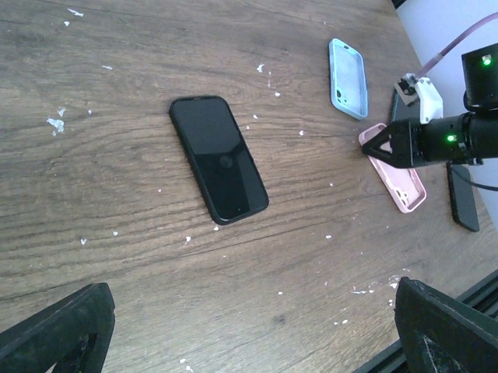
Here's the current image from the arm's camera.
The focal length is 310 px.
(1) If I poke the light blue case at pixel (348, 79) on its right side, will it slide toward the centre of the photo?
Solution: yes
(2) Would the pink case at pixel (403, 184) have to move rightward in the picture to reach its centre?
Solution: no
